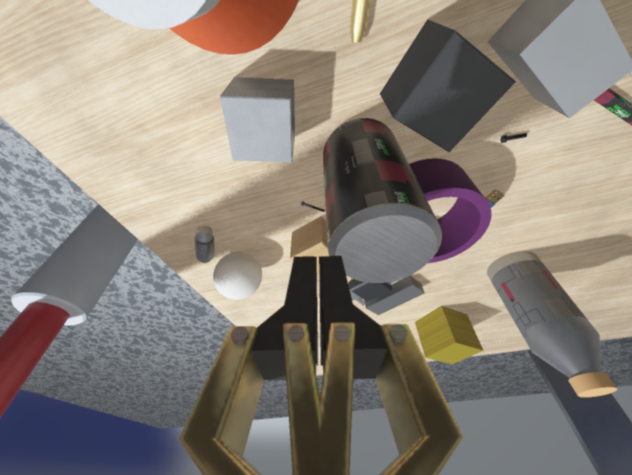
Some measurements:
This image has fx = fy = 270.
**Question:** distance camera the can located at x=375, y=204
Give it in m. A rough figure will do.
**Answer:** About 0.14 m from the camera.

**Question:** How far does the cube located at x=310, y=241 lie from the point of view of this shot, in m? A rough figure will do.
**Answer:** 0.28 m, roughly.

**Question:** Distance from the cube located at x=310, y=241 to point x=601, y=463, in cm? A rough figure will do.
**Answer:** About 198 cm, straight-line.

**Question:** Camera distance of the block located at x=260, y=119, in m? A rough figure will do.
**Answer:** Depth: 0.18 m.

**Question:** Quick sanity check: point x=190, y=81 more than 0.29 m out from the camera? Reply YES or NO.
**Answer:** NO

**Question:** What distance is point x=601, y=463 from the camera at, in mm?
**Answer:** Depth: 1260 mm.

